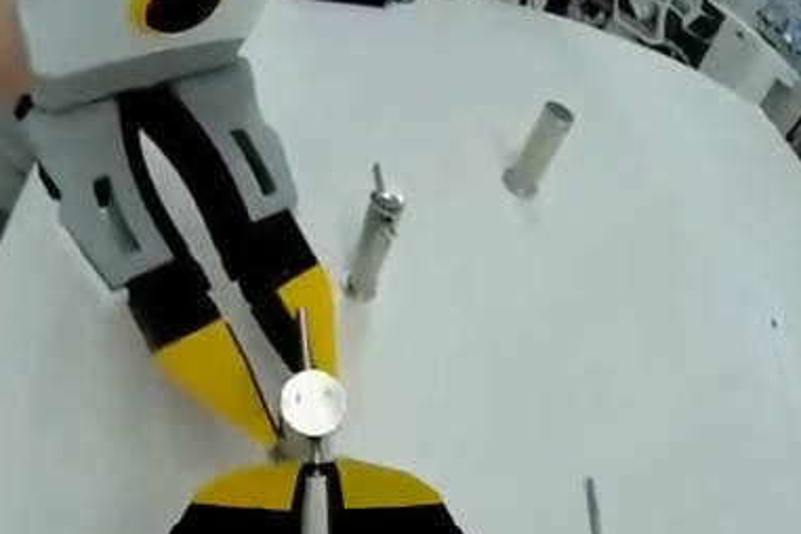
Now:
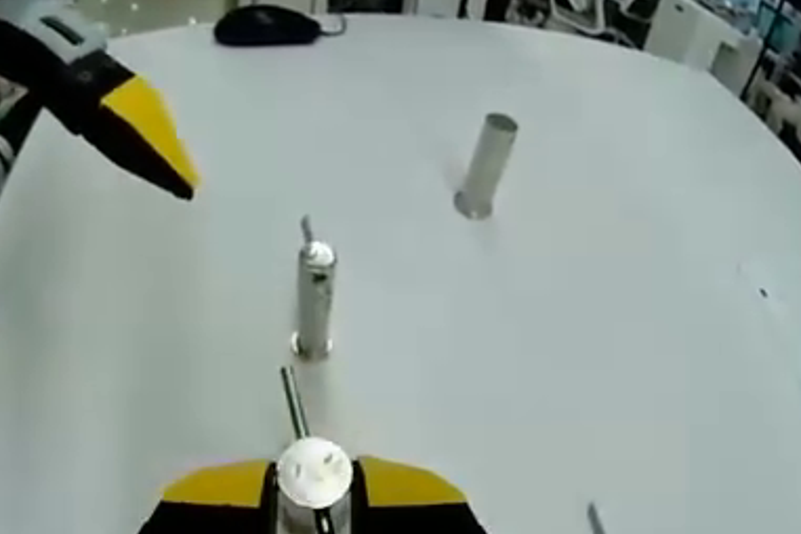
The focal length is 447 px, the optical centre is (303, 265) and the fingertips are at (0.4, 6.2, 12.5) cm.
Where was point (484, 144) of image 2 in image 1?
[539, 129]
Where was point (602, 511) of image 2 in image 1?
[598, 487]
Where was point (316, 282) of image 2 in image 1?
[382, 223]
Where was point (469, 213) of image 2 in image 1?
[516, 190]
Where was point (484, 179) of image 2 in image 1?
[534, 162]
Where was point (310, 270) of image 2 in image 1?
[380, 211]
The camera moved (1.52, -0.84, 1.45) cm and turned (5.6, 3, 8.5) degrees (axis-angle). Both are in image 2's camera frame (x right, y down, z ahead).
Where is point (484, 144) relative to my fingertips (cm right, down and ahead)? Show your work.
Match in image 1: (539, 129)
Lens distortion: too large to triangulate
Estimated depth ≈ 22.6 cm
Right of the camera ≈ 10.0 cm
Down from the camera ≈ -6.6 cm
From the fingertips = (right, down, depth) - fingertips = (10.0, -6.6, 22.6) - (0.4, 6.2, 12.5) = (9.6, -12.8, 10.1) cm
If I closed now, would that point be between the fingertips? no
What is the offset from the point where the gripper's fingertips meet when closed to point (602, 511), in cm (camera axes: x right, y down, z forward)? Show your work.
Match in image 1: (598, 487)
Lens distortion: too large to triangulate
Estimated depth ≈ 14.4 cm
Right of the camera ≈ 13.4 cm
Down from the camera ≈ 11.1 cm
From the fingertips = (right, down, depth) - fingertips = (13.4, 11.1, 14.4) - (0.4, 6.2, 12.5) = (13.0, 4.9, 1.9) cm
If I closed now, would that point be between the fingertips? no
